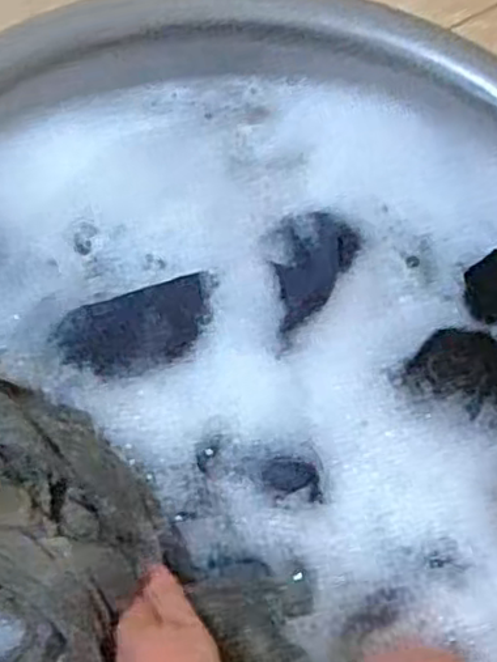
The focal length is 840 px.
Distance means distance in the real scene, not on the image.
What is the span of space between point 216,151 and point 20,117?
13.7 cm

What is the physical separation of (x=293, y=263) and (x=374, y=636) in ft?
0.766

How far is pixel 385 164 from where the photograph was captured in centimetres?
59.8

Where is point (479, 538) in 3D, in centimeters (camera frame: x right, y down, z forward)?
(13.3, 12.1, 50.0)

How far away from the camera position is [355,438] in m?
0.510

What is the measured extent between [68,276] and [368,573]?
0.260 meters

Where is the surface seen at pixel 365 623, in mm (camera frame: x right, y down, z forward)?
(67, 170, 490)

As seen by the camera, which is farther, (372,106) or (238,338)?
(372,106)

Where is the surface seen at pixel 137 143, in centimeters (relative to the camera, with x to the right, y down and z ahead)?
(-7.8, -13.1, 58.5)

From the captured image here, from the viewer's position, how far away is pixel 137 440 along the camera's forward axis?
1.608 ft

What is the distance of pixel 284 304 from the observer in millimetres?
535

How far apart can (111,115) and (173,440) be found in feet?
0.779

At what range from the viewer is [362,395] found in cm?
52.3

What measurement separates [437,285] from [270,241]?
0.115m

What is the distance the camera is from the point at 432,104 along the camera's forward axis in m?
0.603

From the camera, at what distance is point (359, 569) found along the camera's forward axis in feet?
1.624

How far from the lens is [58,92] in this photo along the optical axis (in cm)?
56.8

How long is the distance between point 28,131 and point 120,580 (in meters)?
0.298

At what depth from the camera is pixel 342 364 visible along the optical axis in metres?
0.530
